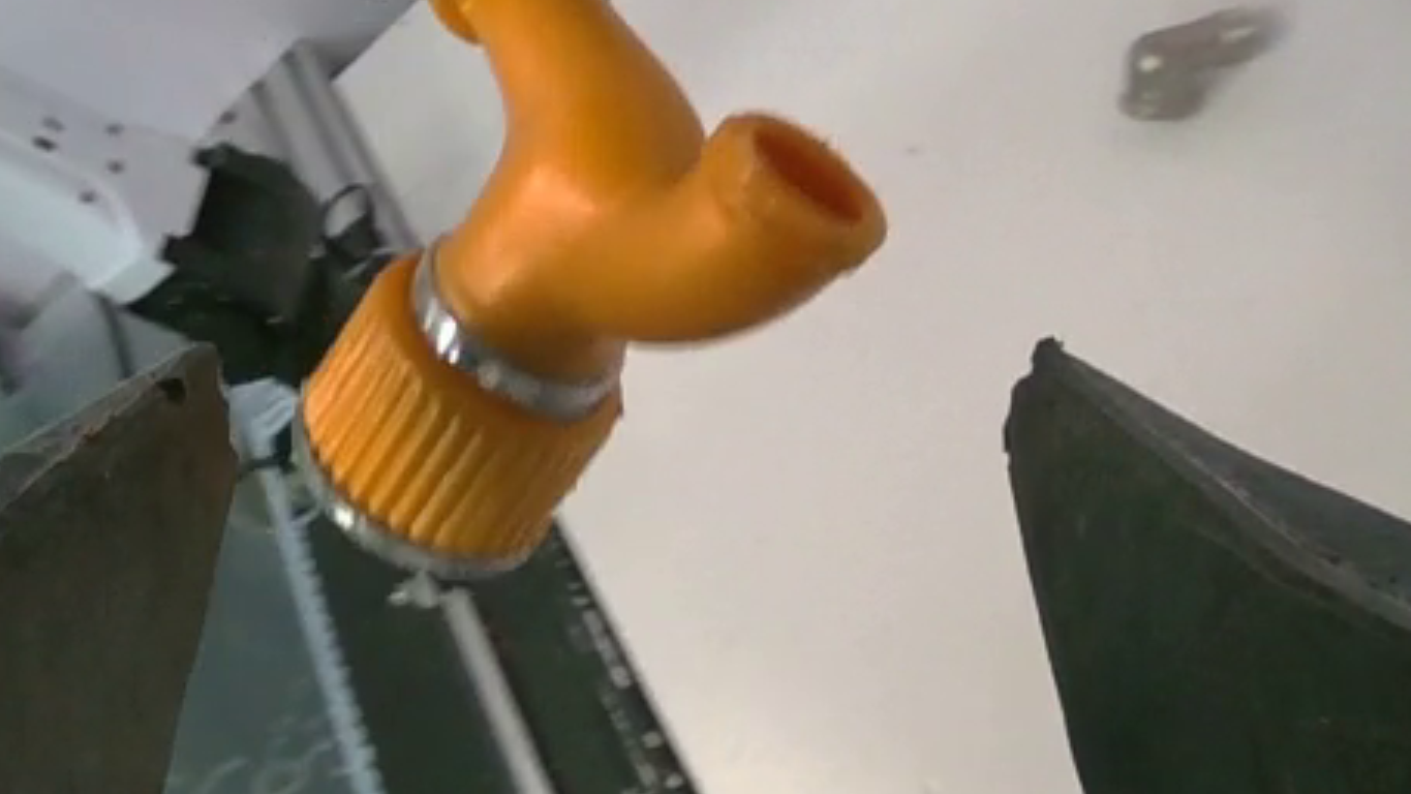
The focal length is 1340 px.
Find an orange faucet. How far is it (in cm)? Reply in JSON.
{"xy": [658, 231], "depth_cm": 14.2}
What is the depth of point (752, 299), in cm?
13.9
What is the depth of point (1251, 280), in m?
0.454
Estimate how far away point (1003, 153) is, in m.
0.538
